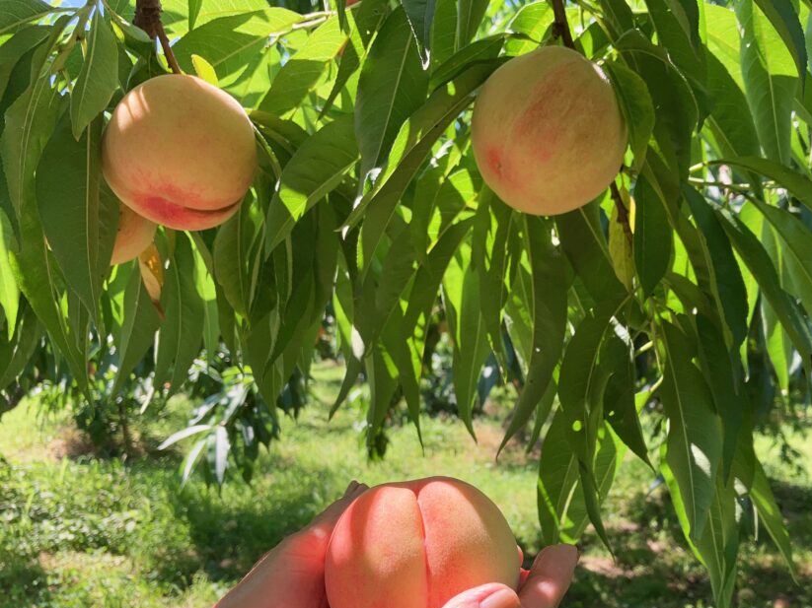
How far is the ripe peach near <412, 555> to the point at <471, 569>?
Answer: 2.5 cm.
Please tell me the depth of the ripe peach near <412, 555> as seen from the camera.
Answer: 58.2 cm.
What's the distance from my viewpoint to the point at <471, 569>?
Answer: 58.7 cm.
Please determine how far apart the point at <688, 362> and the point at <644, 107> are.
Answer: 11.9 cm.
